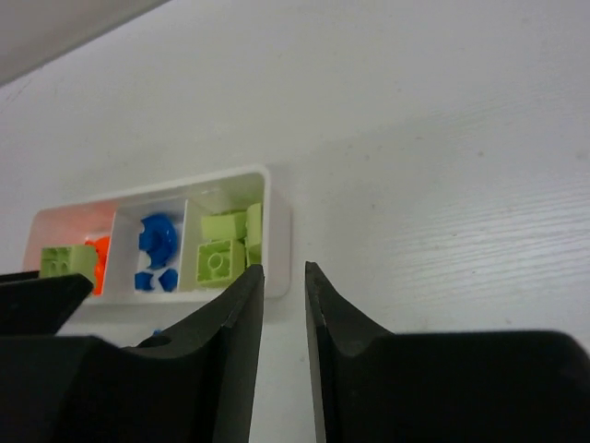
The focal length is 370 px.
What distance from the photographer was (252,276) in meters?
0.13

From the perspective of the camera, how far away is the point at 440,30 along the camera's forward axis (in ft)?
1.02

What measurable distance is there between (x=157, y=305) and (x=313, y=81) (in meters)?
0.26

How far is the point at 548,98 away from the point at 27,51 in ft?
2.34

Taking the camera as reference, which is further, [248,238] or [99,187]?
[99,187]

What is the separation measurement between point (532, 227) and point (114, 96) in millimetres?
486

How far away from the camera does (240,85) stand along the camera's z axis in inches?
15.19

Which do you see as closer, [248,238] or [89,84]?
[248,238]

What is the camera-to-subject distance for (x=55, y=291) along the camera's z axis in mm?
191

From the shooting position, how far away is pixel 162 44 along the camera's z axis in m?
0.46

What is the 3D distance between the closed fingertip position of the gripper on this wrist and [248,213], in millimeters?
137

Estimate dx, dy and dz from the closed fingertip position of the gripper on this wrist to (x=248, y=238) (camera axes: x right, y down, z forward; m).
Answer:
(-0.031, -0.008, 0.126)

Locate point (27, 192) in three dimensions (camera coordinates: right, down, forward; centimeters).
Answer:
(-36.6, -4.3, 48.8)

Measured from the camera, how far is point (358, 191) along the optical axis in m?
0.30

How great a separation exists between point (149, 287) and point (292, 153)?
0.608 feet

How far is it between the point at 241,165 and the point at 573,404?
0.34 m

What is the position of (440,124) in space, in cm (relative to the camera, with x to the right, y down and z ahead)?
(11.4, -7.9, 28.8)

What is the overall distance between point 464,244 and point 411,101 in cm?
12.8

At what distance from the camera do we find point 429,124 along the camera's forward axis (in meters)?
0.29

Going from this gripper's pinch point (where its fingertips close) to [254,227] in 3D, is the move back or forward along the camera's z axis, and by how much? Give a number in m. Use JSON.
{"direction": "forward", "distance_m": 0.119}

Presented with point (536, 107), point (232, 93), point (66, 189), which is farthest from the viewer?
point (66, 189)

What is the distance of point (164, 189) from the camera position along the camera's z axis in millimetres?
301

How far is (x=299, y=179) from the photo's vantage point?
1.064 feet

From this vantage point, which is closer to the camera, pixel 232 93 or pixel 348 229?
pixel 348 229

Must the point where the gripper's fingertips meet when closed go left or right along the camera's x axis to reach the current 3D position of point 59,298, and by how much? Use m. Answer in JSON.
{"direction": "left", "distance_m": 0.121}

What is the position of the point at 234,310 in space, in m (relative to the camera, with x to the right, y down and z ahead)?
(-0.016, 0.023, 0.096)

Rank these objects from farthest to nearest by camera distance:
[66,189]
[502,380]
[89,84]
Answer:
1. [89,84]
2. [66,189]
3. [502,380]
